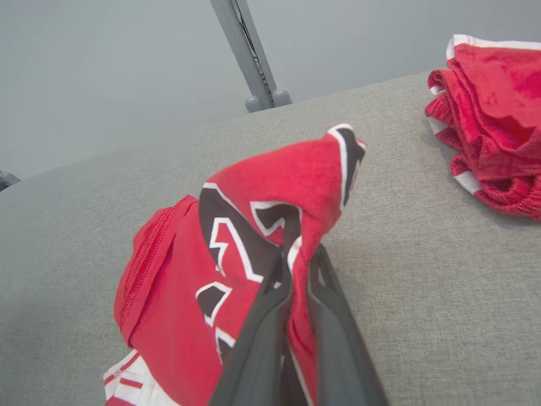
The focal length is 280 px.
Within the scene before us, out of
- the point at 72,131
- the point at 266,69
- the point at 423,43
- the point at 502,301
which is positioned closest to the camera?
the point at 502,301

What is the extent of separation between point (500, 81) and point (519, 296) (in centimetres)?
15.8

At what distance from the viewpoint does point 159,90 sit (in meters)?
0.741

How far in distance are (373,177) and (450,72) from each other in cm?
9.9

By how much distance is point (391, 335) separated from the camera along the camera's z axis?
0.509ft

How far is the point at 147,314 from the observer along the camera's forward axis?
0.687ft

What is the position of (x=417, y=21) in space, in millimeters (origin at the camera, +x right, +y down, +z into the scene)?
(288, -355, 541)

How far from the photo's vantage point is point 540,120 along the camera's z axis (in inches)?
5.83

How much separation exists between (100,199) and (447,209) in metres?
0.393

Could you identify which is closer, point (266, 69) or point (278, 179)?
point (278, 179)

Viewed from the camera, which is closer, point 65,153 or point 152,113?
point 152,113

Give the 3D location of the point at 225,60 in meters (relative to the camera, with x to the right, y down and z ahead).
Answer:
(-0.100, -0.321, 0.663)

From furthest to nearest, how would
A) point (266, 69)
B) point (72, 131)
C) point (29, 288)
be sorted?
point (72, 131) → point (266, 69) → point (29, 288)

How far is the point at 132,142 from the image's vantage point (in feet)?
2.894

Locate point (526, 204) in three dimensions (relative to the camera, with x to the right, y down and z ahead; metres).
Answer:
(0.154, 0.001, 0.153)

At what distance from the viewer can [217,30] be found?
61.9 centimetres

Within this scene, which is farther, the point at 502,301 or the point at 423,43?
the point at 423,43

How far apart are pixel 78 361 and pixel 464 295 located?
0.292 m

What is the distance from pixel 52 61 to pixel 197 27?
386 millimetres

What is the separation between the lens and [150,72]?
0.710 meters

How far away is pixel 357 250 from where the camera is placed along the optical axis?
0.197 m

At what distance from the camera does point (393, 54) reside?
595 mm

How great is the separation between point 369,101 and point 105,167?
0.396 metres
